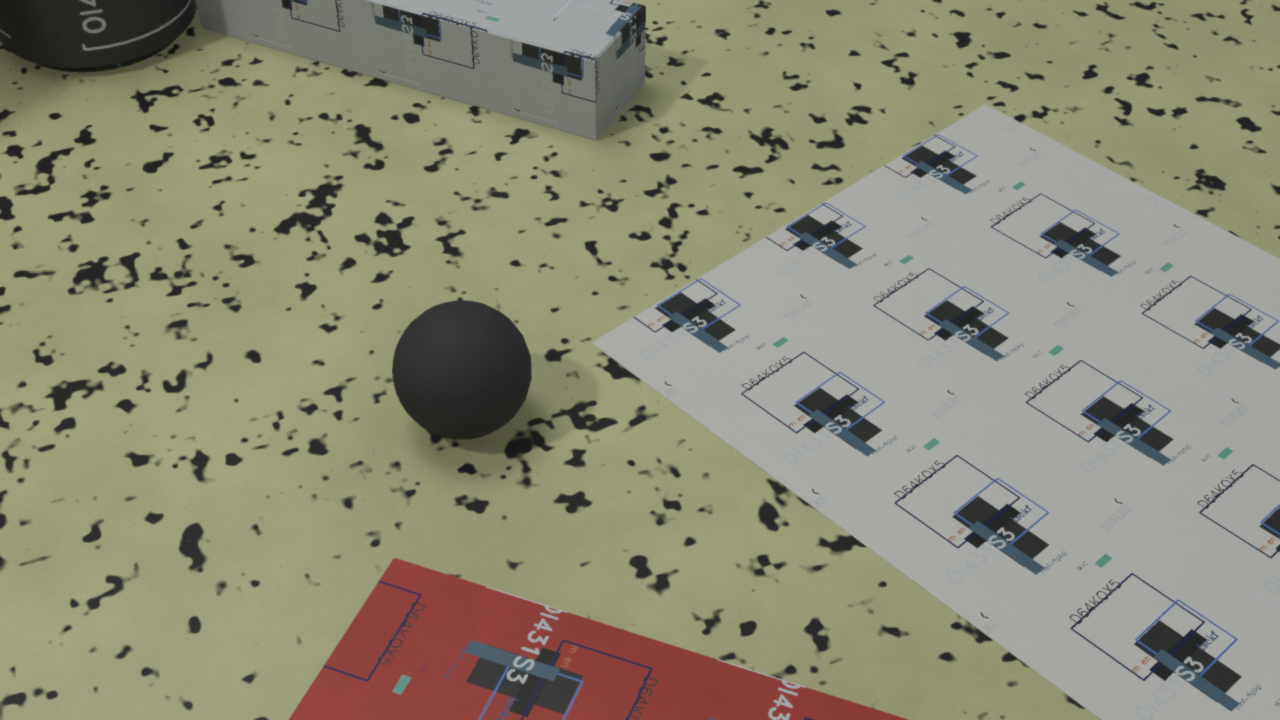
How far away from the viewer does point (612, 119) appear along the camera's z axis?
2.124ft

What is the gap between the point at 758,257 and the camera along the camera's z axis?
58.7cm

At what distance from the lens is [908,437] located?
52.2 cm

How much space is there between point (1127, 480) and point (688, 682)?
0.166 meters

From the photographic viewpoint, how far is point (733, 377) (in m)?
0.541

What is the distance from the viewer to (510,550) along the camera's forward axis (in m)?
0.486

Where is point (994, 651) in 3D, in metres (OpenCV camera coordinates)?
(0.098, 0.081, 0.461)

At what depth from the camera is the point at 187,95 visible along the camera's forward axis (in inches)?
25.95

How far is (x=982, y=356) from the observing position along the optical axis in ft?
1.805

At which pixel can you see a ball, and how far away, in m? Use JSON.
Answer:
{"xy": [462, 370], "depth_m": 0.490}

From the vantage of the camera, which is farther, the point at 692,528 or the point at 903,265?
the point at 903,265

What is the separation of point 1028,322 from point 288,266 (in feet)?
0.840

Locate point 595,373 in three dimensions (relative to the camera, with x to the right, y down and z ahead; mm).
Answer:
(-15, 4, 543)

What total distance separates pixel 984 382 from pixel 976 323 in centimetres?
2.9

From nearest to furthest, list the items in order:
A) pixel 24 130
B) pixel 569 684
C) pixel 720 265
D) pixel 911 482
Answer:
pixel 569 684 → pixel 911 482 → pixel 720 265 → pixel 24 130

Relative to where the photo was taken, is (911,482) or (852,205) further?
(852,205)

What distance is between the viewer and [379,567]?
1.578ft

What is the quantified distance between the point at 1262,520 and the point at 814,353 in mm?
148
